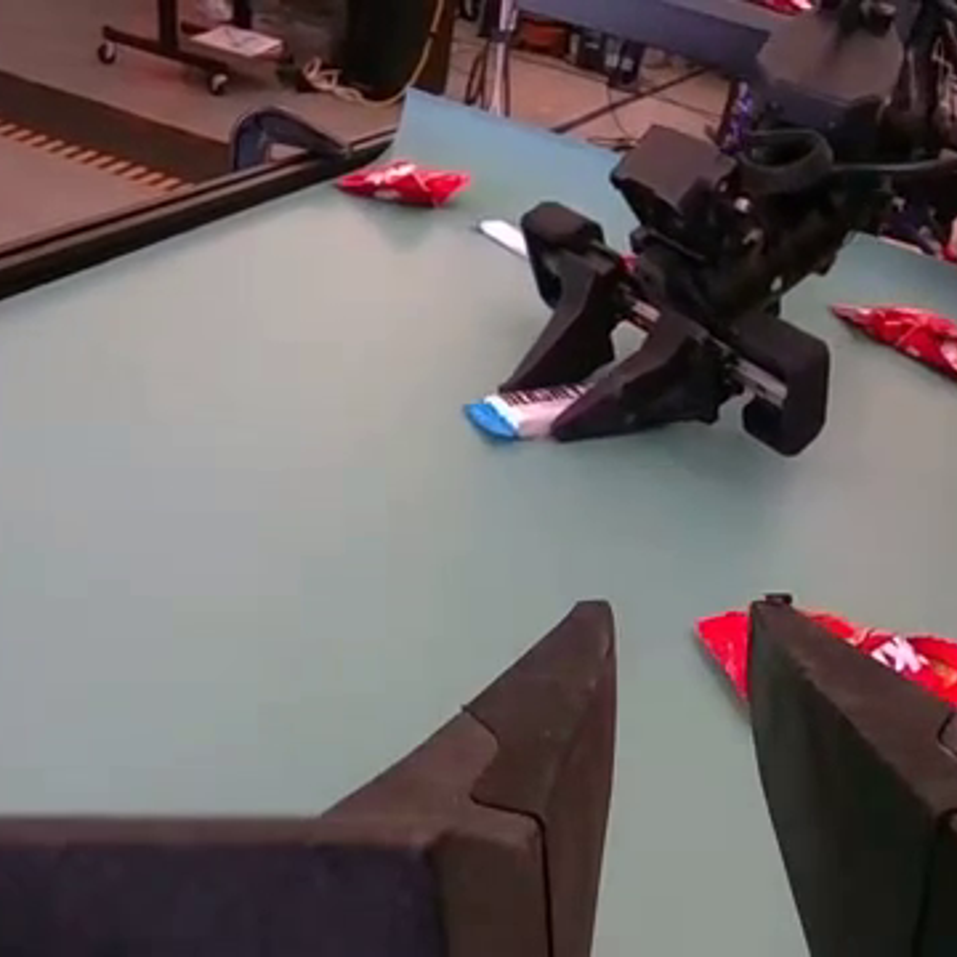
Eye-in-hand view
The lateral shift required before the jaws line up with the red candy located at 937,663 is 10.2 cm to the right.
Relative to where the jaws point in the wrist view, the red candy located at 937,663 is 10.1 cm down.
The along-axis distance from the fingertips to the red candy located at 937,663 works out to 15.9 cm.
